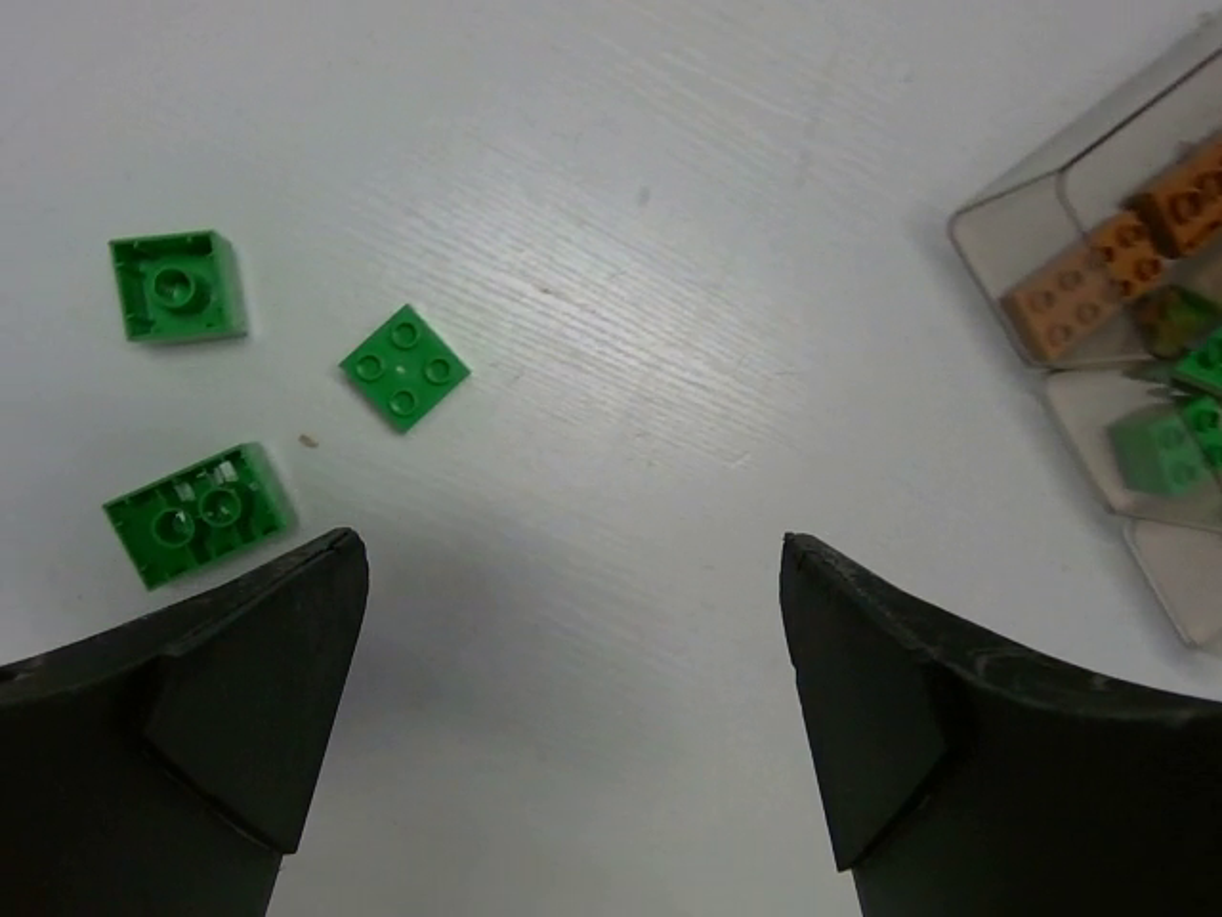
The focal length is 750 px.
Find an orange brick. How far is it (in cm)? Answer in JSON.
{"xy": [1177, 205], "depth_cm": 30.8}
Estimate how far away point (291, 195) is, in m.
0.259
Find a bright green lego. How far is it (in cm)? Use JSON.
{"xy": [205, 514], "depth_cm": 24.2}
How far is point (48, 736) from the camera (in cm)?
6.5
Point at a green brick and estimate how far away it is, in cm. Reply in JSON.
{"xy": [1159, 459], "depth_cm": 28.0}
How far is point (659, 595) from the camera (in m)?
0.293
